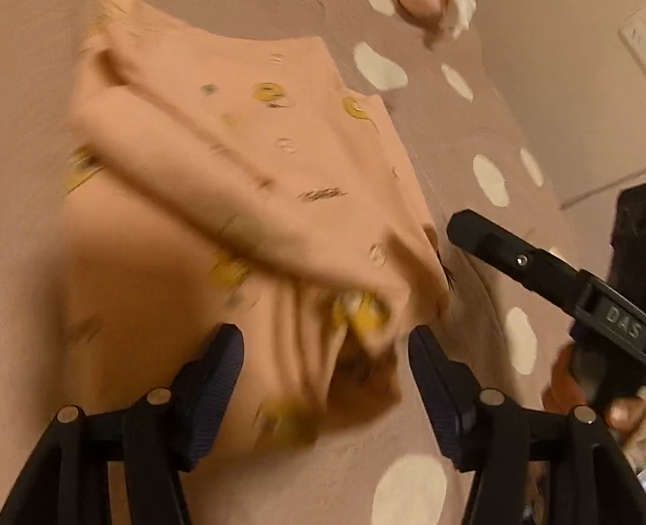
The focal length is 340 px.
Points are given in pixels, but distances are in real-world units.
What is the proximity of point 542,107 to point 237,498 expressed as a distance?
1053 mm

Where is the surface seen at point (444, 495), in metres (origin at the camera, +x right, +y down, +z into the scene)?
(0.072, 0.142, 0.157)

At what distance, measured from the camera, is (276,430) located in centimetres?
12.6

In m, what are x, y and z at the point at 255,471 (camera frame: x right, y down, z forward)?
(-0.028, 0.085, 0.115)

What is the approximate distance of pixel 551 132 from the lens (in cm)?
73.5

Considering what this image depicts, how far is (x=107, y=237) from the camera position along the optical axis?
0.359ft

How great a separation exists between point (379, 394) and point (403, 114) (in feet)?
0.762

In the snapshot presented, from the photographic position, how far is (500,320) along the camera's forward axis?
24.5 cm

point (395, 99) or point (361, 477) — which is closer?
point (361, 477)

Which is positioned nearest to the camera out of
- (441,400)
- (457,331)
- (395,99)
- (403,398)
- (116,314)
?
(441,400)

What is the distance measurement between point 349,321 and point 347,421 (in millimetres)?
50

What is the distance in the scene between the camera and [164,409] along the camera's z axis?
7.1 centimetres

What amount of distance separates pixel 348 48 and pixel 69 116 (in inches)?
9.93

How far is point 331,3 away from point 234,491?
41.2cm

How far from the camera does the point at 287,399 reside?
0.130 meters

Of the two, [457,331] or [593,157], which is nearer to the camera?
[457,331]

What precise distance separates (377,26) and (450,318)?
0.335m

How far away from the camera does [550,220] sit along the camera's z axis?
16.17 inches

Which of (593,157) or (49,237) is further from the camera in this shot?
(593,157)

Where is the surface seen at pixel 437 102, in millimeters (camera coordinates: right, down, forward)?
(126, -177, 324)

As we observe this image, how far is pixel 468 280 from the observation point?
0.238m

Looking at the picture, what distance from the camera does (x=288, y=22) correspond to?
0.787ft

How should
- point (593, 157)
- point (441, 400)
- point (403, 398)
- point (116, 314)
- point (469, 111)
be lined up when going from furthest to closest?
point (593, 157) → point (469, 111) → point (403, 398) → point (116, 314) → point (441, 400)
